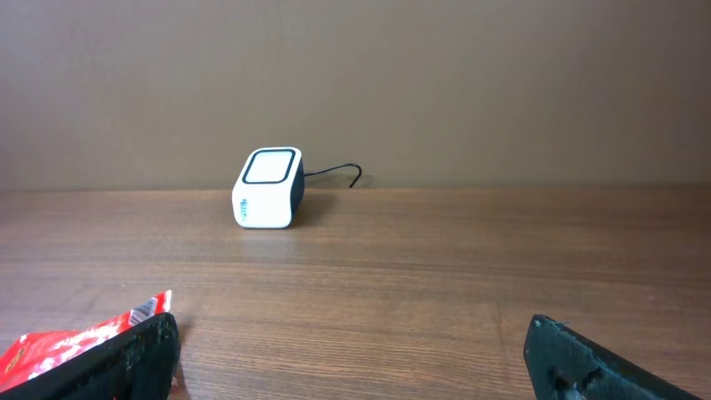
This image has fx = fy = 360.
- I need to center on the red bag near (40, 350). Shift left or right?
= left
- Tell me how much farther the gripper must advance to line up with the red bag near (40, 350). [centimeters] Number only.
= 14.8
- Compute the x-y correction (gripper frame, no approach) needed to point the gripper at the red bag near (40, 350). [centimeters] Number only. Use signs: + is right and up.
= [-26.5, -17.1]
